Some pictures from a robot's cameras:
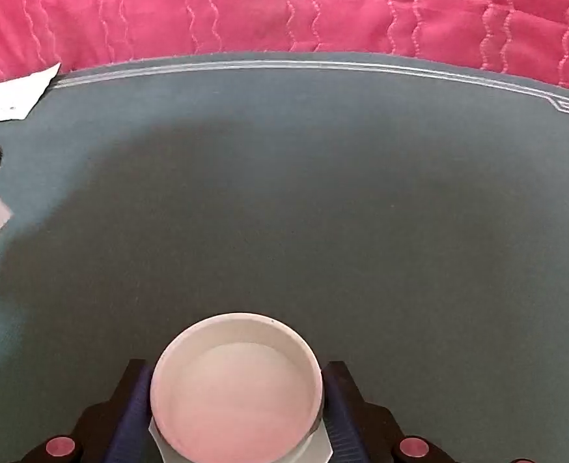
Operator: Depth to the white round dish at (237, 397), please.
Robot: 0.109 metres
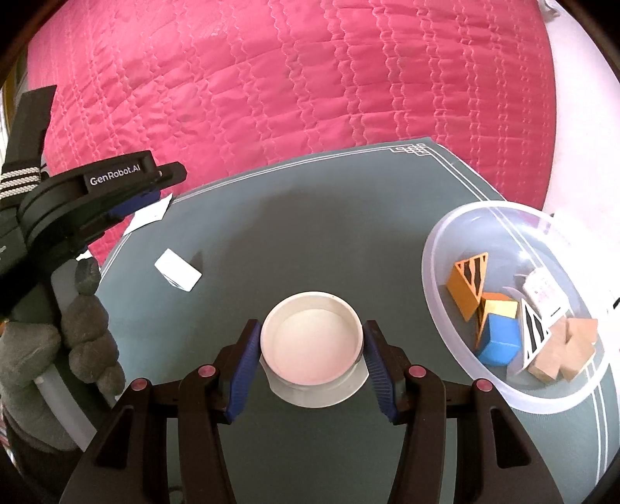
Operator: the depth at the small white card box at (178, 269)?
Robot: 0.284 metres
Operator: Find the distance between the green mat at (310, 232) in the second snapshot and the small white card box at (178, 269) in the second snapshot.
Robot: 0.182 metres
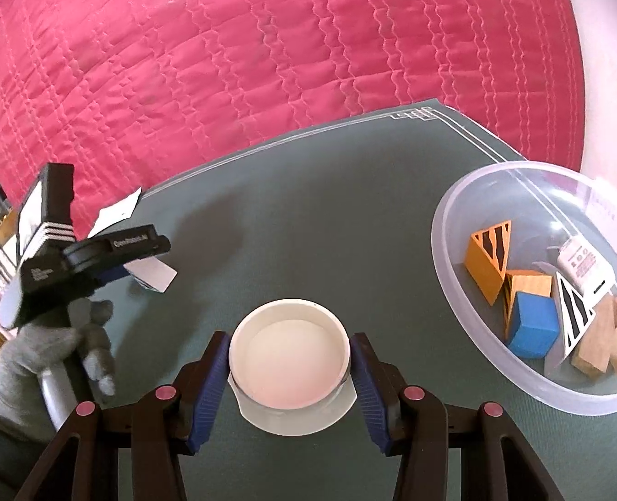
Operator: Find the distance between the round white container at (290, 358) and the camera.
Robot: 0.112 metres
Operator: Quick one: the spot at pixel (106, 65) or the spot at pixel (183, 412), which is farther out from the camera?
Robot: the spot at pixel (106, 65)
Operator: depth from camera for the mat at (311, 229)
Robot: 0.274 metres
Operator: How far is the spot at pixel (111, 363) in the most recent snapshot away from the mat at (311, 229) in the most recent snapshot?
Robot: 0.214 metres
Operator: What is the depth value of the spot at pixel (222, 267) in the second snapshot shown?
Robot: 0.287 metres
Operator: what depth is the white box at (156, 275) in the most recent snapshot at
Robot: 0.274 metres
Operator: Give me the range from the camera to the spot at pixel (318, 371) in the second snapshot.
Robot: 0.104 metres
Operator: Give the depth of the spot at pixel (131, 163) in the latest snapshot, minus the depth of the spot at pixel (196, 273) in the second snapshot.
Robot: 0.230 metres
